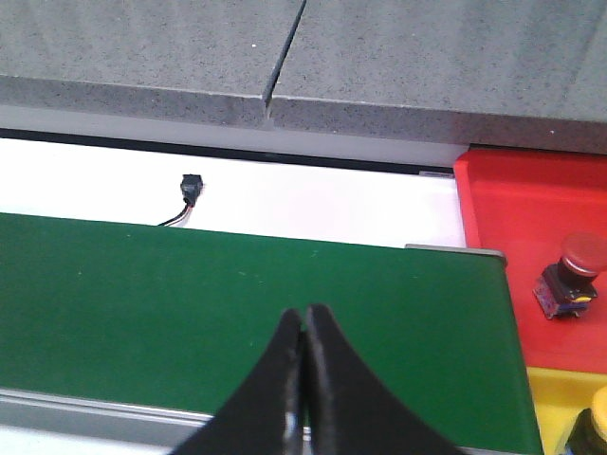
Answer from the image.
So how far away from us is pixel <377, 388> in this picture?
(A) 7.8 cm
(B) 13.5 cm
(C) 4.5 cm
(A)
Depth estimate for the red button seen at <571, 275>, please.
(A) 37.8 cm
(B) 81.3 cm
(A)
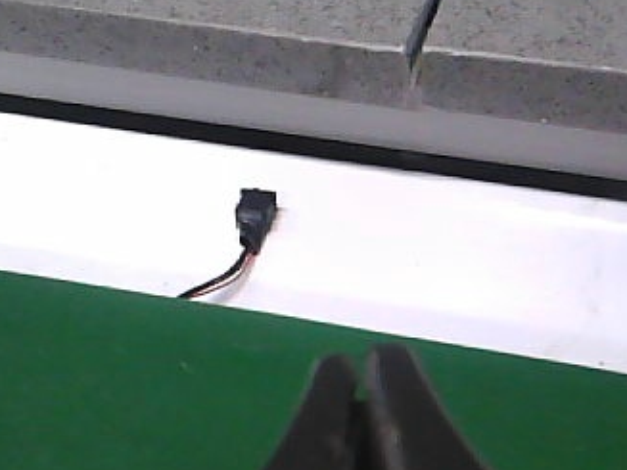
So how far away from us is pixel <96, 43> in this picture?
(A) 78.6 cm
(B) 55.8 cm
(B)
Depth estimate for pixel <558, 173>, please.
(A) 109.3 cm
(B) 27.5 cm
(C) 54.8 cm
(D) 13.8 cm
(C)
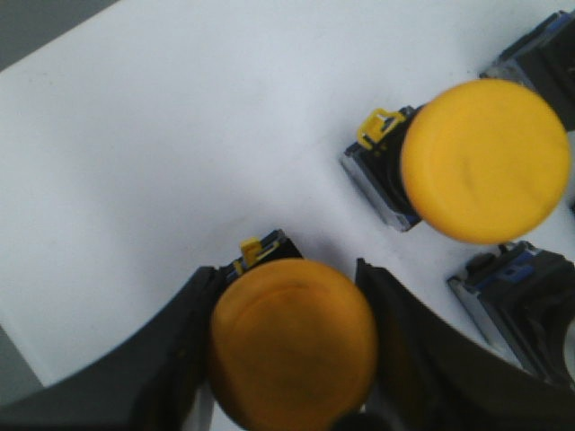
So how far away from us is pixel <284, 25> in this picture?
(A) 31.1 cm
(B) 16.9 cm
(B)
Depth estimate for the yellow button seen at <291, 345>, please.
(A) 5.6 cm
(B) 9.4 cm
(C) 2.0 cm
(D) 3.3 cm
(B)
